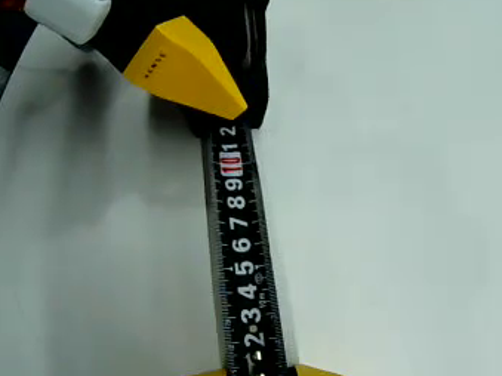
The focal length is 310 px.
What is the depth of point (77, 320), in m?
0.132
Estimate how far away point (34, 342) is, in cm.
12.7
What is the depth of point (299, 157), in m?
0.161
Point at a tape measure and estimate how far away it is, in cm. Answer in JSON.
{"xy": [246, 293], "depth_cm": 11.9}
